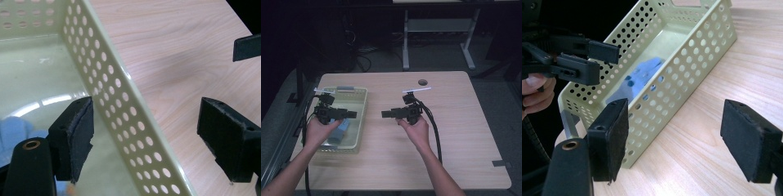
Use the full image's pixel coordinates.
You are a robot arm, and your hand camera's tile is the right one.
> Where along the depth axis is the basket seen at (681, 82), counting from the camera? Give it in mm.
Depth: 247 mm.
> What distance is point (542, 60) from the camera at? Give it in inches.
About 6.4 in.
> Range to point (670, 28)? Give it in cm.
About 39.9 cm from the camera.
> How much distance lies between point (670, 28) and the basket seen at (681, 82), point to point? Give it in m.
It's about 0.204 m.
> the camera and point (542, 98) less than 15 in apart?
Yep.
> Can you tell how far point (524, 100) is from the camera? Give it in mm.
I'd estimate 224 mm.
